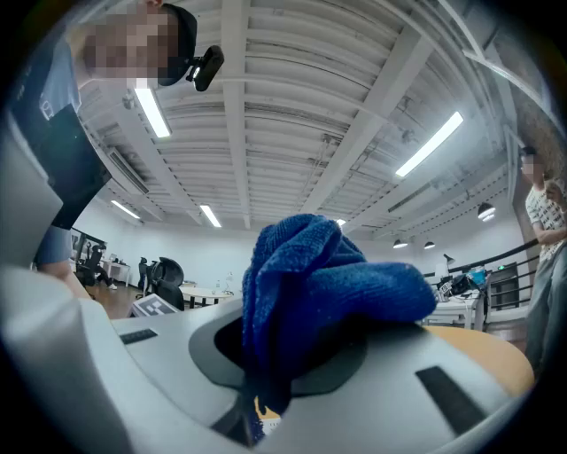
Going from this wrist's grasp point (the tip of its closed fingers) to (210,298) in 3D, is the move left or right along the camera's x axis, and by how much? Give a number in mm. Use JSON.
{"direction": "left", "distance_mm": 1001}

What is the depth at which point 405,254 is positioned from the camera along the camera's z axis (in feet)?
12.63

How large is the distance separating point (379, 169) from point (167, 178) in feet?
13.55

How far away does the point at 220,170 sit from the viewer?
7.505ft

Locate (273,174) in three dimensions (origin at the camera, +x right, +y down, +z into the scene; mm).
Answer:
(-181, -929, 2336)

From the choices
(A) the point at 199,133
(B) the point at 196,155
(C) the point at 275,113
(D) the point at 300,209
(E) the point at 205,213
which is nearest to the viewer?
(C) the point at 275,113

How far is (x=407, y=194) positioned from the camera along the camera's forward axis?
2.10 metres

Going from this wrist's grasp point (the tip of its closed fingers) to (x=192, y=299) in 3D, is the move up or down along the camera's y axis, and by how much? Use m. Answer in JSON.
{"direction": "down", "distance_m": 1.127}

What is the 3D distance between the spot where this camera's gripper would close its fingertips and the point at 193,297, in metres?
2.42

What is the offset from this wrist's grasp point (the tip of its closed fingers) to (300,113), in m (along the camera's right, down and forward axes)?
(0.218, -1.400, 1.231)

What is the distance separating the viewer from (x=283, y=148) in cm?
183.4

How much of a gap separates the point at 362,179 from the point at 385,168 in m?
0.48

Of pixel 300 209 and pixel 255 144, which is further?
pixel 300 209

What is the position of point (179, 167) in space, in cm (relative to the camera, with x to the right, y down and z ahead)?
(-204.0, -114.5, 212.1)

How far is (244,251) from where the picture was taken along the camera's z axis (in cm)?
372.0

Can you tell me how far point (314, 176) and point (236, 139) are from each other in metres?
1.46

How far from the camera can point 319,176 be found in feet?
7.65

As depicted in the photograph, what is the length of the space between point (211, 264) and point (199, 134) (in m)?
3.18

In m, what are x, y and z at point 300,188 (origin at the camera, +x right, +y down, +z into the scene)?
(0.357, -0.754, 2.659)

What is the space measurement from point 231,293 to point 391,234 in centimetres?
515.2

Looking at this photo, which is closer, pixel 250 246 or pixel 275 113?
pixel 275 113

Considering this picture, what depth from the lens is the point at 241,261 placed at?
11.875 ft

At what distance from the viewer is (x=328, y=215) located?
3681mm

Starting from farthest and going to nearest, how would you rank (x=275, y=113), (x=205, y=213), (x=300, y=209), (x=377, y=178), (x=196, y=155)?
(x=300, y=209) → (x=205, y=213) → (x=377, y=178) → (x=196, y=155) → (x=275, y=113)

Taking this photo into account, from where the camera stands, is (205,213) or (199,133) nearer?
(199,133)

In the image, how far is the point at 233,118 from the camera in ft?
4.12

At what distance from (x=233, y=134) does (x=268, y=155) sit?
65.6 centimetres
